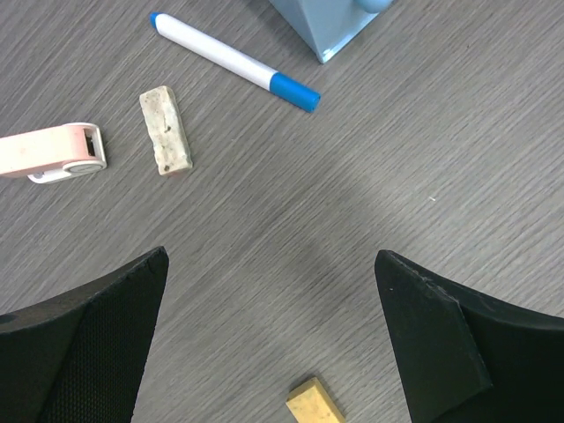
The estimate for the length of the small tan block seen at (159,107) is 55 mm.
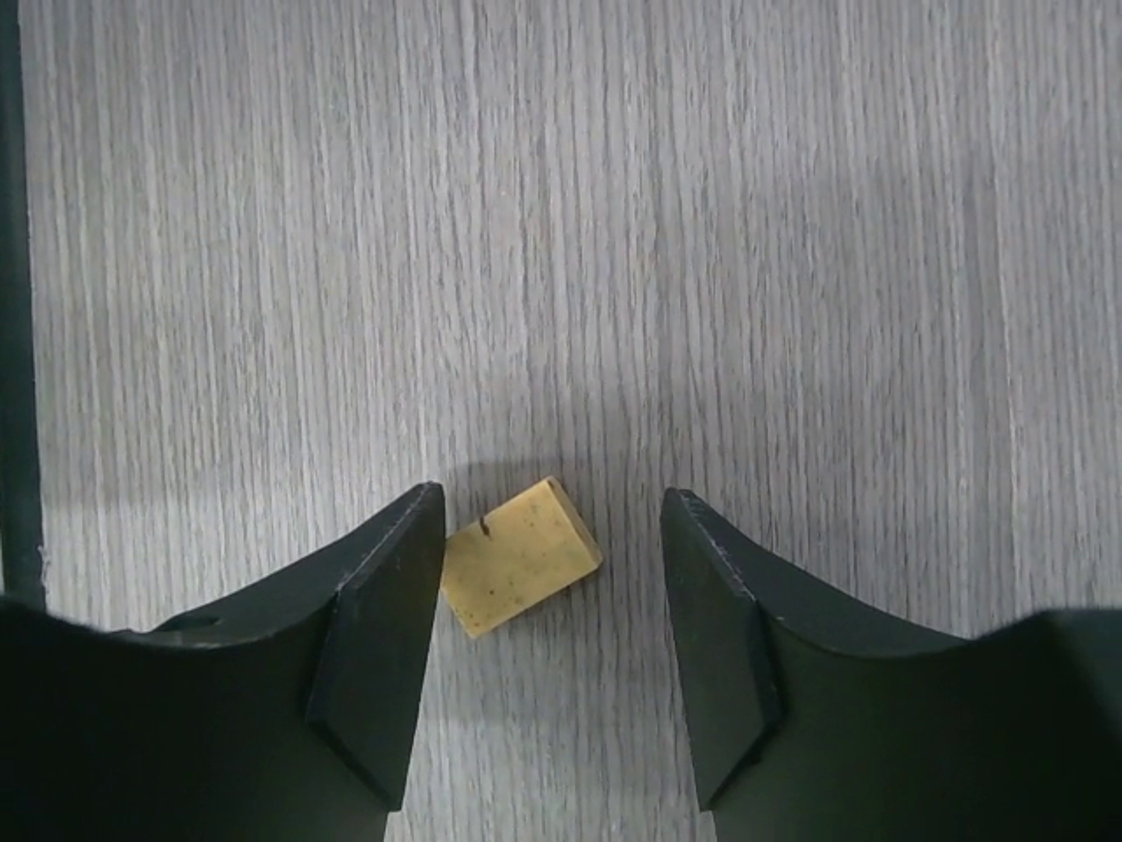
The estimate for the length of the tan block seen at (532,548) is 33 mm.
